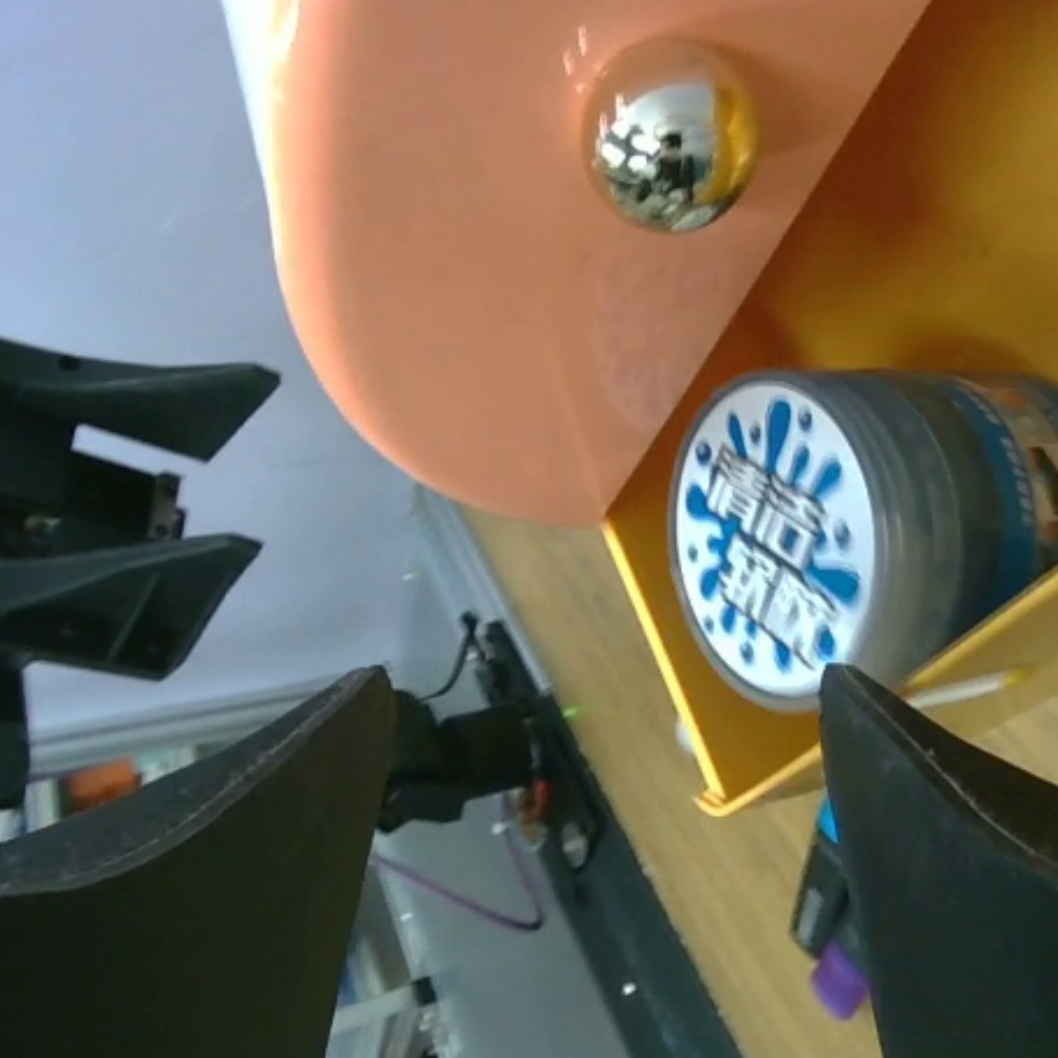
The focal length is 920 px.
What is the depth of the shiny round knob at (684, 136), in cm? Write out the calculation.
True span ~ 2.2 cm
Endpoints: (584, 136), (756, 136)
Span in the image = 756 - 584 = 172 px
Distance from the camera = focal length * true span / span in the image = 920 * 2.2 / 172 = 11.8 cm
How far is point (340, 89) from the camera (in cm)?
11.1
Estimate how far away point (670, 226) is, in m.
0.12
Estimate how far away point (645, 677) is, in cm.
54.6
